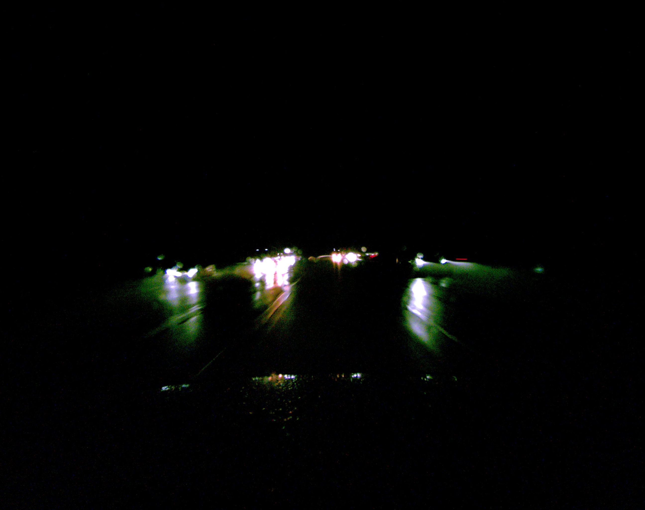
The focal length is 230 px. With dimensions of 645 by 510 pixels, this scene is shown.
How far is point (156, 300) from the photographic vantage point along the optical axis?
952cm

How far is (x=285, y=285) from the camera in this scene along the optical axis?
13023 millimetres

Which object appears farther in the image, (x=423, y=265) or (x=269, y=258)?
(x=269, y=258)

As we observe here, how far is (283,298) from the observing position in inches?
354

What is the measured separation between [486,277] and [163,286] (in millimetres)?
20951

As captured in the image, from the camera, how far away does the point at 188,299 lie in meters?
9.20

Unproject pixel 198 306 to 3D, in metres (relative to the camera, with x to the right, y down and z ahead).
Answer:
(-4.35, 1.70, 7.83)

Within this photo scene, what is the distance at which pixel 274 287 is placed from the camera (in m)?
12.0

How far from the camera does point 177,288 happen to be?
1304 cm

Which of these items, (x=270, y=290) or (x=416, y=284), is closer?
(x=270, y=290)

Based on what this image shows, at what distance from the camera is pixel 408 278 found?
1496 cm

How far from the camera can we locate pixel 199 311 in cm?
707

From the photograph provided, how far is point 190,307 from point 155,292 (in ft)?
20.5

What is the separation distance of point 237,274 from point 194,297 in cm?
1289

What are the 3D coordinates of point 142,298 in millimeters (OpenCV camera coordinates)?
(-8226, 1842, 10295)

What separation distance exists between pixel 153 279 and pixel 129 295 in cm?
1069

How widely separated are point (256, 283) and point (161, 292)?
4803 millimetres

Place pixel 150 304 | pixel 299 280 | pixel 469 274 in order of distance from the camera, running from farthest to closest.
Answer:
pixel 469 274 > pixel 299 280 > pixel 150 304

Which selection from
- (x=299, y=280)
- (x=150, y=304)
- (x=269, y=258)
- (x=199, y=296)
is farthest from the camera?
(x=269, y=258)

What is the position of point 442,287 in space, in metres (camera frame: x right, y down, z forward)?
(5.63, 1.41, 10.74)

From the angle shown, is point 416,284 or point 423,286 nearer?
point 423,286

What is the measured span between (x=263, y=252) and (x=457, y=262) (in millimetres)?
37063

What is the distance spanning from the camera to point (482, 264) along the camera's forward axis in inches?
647
